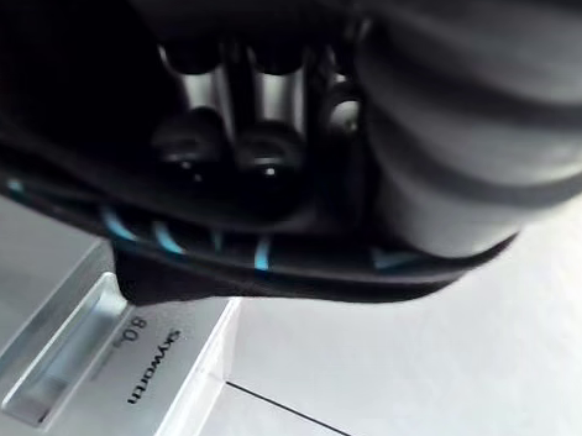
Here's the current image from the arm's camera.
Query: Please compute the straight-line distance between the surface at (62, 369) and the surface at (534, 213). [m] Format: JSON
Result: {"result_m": 0.319}
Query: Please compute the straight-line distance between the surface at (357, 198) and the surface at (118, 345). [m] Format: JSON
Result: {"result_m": 0.275}
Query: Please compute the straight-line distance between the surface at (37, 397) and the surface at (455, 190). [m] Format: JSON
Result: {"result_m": 0.314}
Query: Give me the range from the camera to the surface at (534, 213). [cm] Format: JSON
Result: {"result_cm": 6.6}
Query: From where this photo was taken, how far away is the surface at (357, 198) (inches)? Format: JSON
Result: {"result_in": 3.4}
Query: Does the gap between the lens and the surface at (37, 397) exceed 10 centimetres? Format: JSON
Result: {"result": true}
